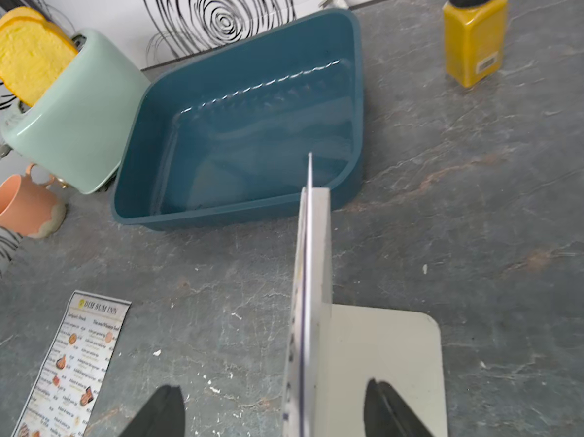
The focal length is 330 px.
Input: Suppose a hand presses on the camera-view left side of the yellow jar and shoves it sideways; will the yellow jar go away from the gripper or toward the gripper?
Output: away from the gripper
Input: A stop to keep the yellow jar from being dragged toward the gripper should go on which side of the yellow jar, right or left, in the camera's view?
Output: left
